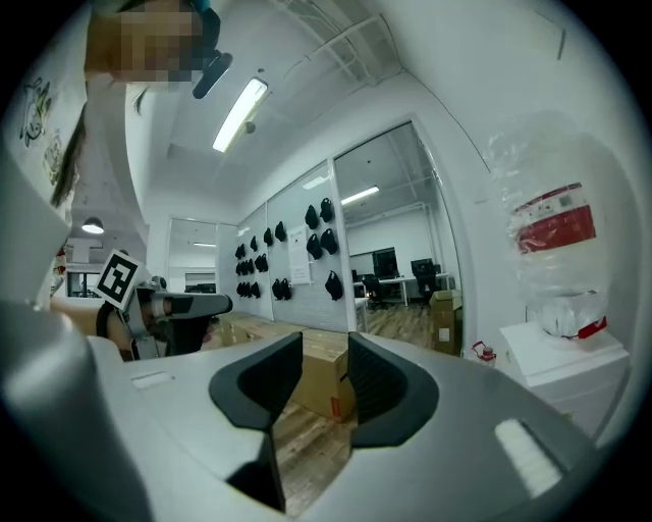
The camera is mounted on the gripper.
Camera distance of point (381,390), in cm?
Approximately 6.5 centimetres.

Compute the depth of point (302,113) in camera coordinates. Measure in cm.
Approximately 164.1 centimetres.

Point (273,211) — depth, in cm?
Approximately 215.6 centimetres.

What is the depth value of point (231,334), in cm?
Approximately 196.1 centimetres.

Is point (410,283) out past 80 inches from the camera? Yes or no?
Yes.

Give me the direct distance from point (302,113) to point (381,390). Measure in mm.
Approximately 2587 millimetres.

